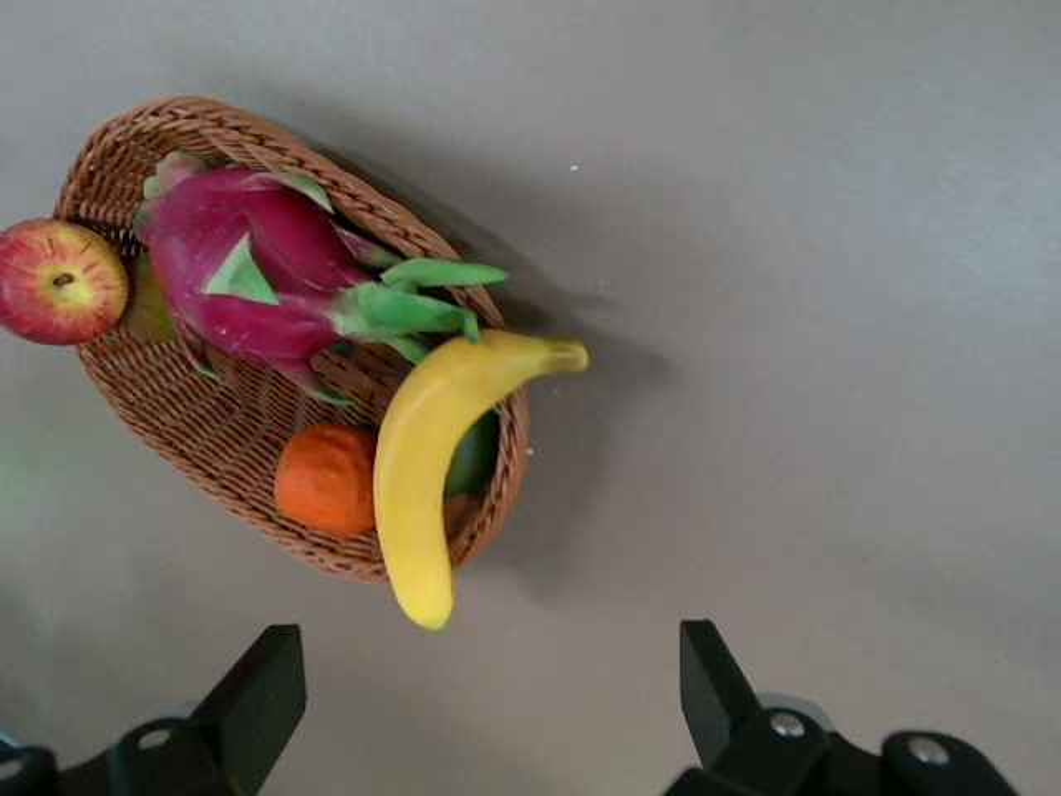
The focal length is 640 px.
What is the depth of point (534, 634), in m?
0.473
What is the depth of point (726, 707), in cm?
11.3
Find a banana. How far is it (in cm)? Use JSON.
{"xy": [461, 377], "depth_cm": 31.1}
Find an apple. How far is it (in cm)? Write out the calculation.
Position in the image: (63, 282)
Edges: (64, 223), (64, 344)
Size in pixels = 344 - 223 = 121 px
Actual size ≈ 7.4 cm
Distance = focal length · actual size / size in pixels = 640 · 7.4 / 121 = 39.1 cm
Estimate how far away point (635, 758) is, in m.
0.478
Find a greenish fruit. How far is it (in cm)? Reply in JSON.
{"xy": [473, 463], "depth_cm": 37.0}
